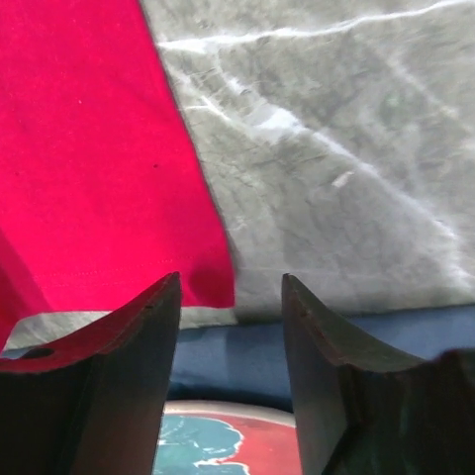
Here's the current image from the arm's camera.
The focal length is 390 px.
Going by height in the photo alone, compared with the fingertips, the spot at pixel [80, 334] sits lower.
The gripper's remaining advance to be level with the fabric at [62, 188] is 1.0 in.
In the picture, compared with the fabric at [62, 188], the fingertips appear lower.
